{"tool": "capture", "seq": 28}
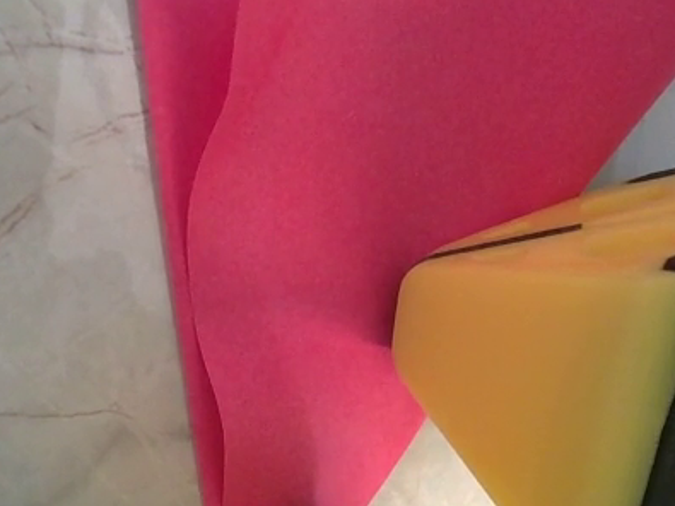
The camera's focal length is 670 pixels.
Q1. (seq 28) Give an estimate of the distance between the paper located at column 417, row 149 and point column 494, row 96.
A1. 13 millimetres.

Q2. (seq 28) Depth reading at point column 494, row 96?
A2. 90 millimetres.

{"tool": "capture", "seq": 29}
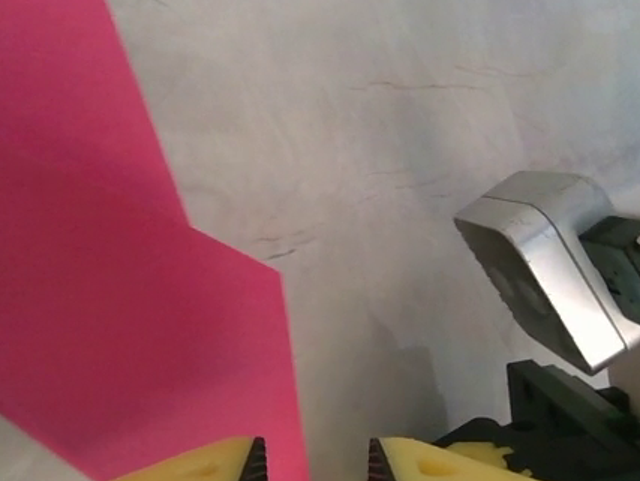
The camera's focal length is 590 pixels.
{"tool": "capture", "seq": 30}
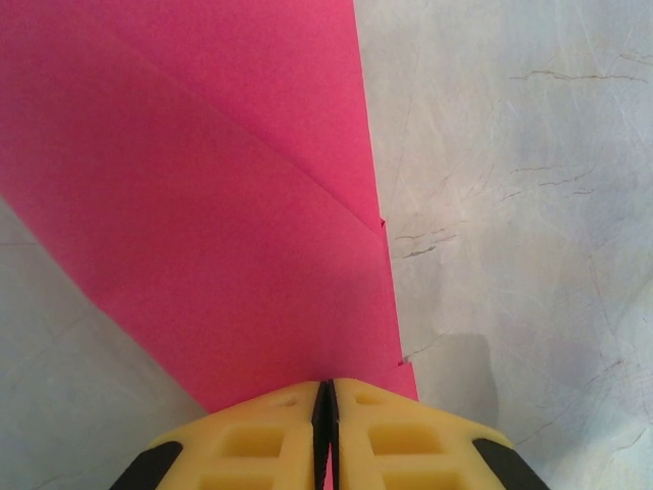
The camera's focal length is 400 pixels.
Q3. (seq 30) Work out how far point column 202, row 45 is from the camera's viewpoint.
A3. 69 millimetres.

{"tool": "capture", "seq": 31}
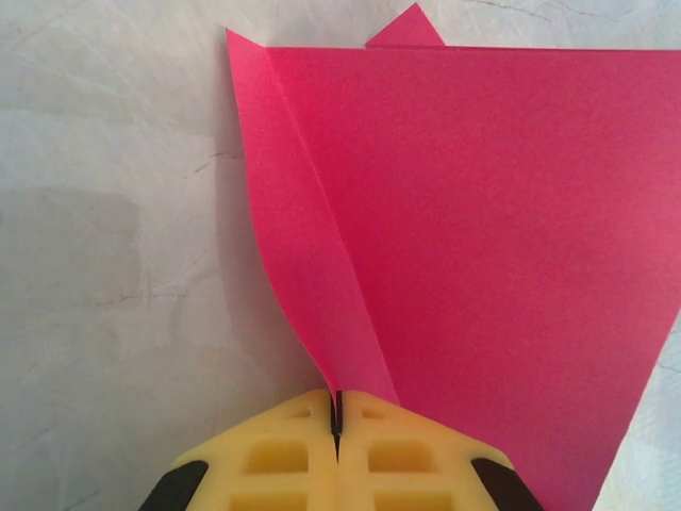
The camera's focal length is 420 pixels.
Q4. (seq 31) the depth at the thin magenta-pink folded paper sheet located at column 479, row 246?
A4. 101 millimetres.

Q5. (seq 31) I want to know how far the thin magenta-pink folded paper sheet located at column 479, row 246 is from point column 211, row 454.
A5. 73 millimetres.

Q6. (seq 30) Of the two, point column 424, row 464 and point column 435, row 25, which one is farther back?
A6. Point column 435, row 25.

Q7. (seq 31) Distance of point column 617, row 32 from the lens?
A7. 179 millimetres.

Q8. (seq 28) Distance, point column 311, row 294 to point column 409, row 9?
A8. 36 millimetres.

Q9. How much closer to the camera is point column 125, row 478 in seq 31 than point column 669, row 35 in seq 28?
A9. 31 millimetres.

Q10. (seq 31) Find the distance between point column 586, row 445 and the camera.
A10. 112 millimetres.

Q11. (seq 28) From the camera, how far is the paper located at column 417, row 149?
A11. 86 millimetres.

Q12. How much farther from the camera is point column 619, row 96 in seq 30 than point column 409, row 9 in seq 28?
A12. 53 millimetres.

